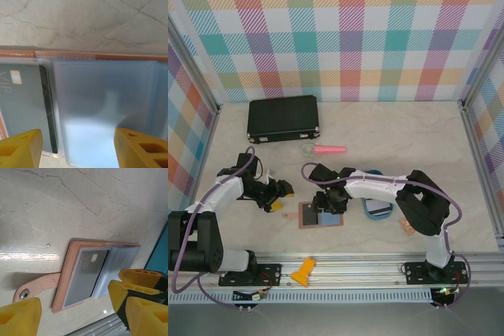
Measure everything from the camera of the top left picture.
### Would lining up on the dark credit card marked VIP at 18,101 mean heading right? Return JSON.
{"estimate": false}

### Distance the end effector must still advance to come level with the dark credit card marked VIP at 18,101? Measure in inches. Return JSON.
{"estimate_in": 1.2}

